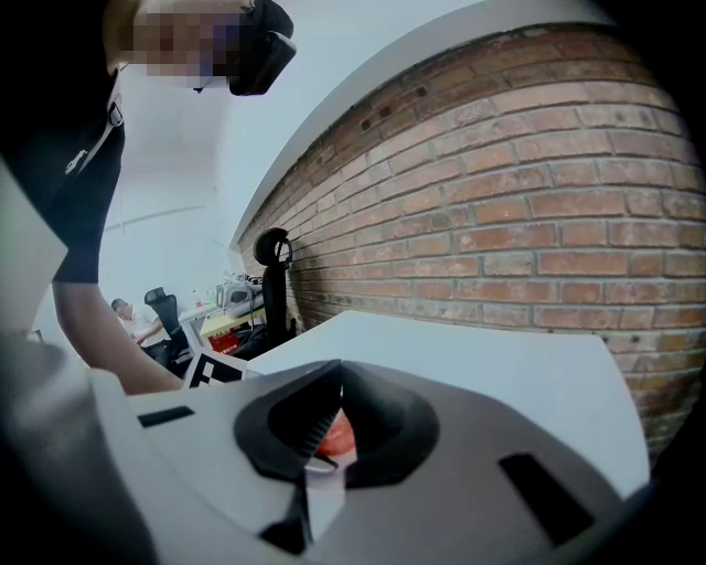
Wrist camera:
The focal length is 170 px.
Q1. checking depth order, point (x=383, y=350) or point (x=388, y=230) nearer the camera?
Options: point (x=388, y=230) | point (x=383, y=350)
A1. point (x=383, y=350)

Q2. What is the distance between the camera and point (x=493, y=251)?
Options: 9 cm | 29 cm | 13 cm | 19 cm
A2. 29 cm

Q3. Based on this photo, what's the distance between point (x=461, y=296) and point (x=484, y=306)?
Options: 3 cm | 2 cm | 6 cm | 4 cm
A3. 6 cm

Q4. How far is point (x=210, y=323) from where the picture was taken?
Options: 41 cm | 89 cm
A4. 89 cm

